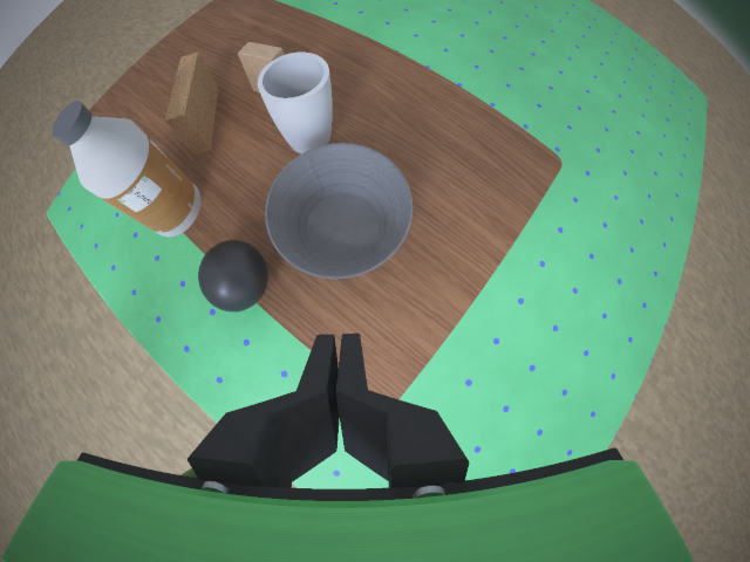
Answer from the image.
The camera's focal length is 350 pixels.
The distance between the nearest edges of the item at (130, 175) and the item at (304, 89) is 9.9 cm.
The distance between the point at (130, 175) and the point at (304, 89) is 17.7 cm.
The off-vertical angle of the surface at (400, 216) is 25 degrees.
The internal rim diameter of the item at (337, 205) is 11.3 cm.
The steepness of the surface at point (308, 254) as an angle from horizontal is 61 degrees.
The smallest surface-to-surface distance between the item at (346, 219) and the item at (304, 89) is 2.4 cm.
